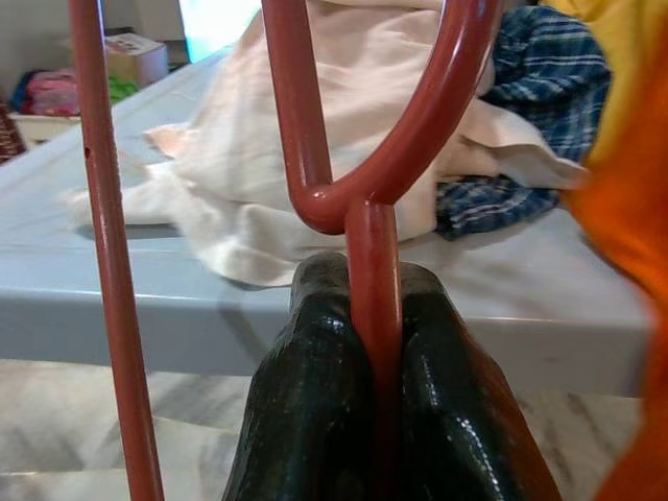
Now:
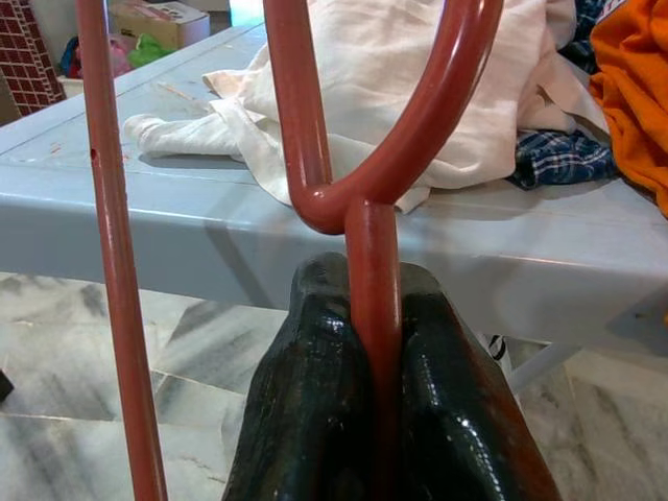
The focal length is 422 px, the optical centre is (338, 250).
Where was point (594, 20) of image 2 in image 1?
[514, 63]
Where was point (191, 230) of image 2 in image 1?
hidden
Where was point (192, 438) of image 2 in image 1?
[168, 480]
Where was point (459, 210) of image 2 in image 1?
hidden
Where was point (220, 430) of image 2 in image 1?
[197, 469]
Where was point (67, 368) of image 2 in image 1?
[31, 418]
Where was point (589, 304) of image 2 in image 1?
[509, 351]
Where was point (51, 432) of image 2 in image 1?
[15, 490]
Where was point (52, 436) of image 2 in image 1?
[17, 494]
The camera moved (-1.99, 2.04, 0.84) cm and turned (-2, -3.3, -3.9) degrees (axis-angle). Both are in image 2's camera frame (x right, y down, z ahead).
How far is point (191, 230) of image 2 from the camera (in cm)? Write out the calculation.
Match in image 1: hidden, so can't triangulate
Depth by eye ≈ 17.5 cm
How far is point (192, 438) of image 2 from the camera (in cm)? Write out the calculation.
Match in image 1: (168, 480)
Lens distortion: small
With the camera's turn undone = (168, 480) rotated by (2, 3.3, 3.9) degrees = (184, 446)
Shift in x = 184 − 192 = -8 px, too small to triangulate
Depth by eye ≈ 87.2 cm
